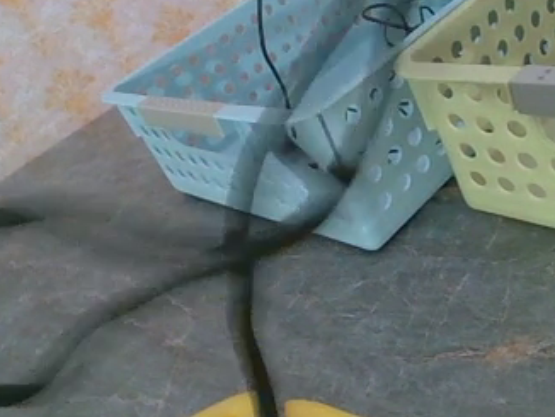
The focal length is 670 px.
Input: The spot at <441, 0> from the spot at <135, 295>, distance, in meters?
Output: 0.341 meters
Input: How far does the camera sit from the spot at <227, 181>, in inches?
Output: 14.8 inches
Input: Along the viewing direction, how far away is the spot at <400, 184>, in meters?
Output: 0.310 meters
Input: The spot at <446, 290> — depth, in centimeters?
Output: 27.6 centimeters
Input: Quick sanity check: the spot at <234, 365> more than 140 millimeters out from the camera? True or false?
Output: true
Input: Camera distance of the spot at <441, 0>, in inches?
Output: 20.8 inches
